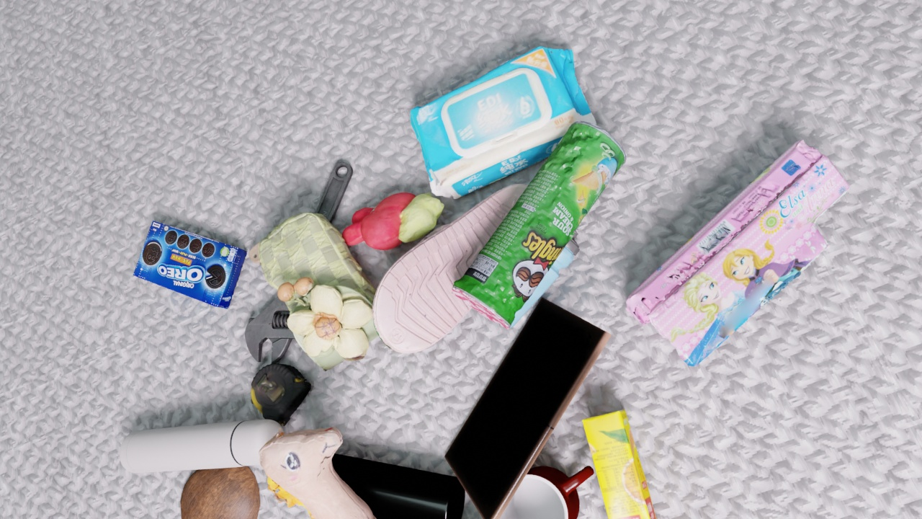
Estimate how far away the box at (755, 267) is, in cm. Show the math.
Edges: (660, 335), (839, 172)
Real span across the view ≈ 23.8 cm
Apparent span = √((839 − 660)² + (335 − 172)²) = 242 px
Focal length ≈ 660 px
Distance from the camera = focal length × real span ÷ apparent span = 660 × 23.8 ÷ 242 = 64.9 cm
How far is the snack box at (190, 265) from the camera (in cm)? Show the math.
Edges: (142, 248), (238, 280)
Real span across the view ≈ 13.5 cm
Apparent span = √((238 − 142)² + (280 − 248)²) = 101 px
Distance from the camera = focal length × real span ÷ apparent span = 660 × 13.5 ÷ 101 = 88.2 cm
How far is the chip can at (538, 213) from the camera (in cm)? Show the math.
Edges: (611, 137), (482, 313)
Real span across the view ≈ 22.7 cm
Apparent span = √((611 − 482)² + (313 − 137)²) = 218 px
Distance from the camera = focal length × real span ÷ apparent span = 660 × 22.7 ÷ 218 = 68.7 cm
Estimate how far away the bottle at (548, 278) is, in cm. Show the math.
Edges: (575, 242), (513, 327)
Real span across the view ≈ 11.6 cm
Apparent span = √((575 − 513)² + (327 − 242)²) = 105 px
Distance from the camera = focal length × real span ÷ apparent span = 660 × 11.6 ÷ 105 = 72.9 cm
